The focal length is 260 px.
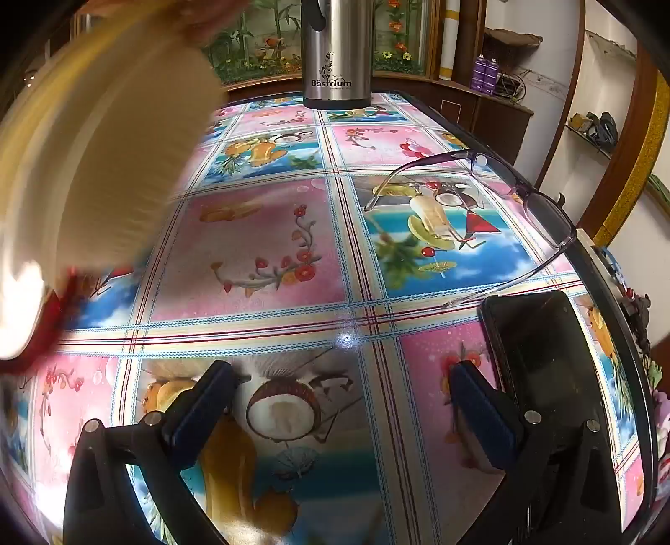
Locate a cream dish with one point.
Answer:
(96, 159)

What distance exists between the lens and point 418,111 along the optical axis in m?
0.377

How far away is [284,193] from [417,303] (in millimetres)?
139

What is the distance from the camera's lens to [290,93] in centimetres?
46.5

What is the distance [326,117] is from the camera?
0.334m

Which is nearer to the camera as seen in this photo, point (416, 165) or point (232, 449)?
point (232, 449)

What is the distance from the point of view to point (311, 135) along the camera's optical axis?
28.3 cm

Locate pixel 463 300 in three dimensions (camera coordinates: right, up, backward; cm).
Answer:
(7.0, -0.7, -13.8)

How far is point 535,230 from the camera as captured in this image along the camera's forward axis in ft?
0.595

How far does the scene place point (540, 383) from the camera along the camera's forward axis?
9.9 cm

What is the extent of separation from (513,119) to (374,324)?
1.534 metres

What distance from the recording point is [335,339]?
0.410 feet

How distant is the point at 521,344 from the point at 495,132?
1451 mm

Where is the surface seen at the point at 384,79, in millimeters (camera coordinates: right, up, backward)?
(199, 985, -909)

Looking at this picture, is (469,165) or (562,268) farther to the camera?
(469,165)

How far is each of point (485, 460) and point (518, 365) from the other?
5.2 cm

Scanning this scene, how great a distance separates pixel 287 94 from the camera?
0.457 meters

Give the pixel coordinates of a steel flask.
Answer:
(337, 54)

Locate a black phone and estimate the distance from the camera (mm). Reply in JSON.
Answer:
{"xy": [540, 360], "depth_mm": 107}

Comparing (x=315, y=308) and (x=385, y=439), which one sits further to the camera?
(x=315, y=308)
